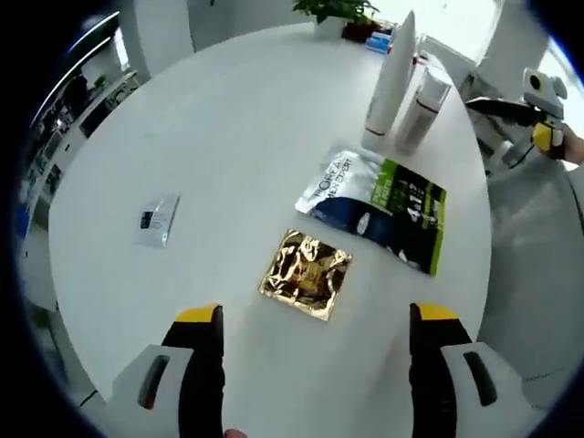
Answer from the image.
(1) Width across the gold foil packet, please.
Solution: Around 6.2cm.
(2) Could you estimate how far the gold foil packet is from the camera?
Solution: Around 16.2cm.
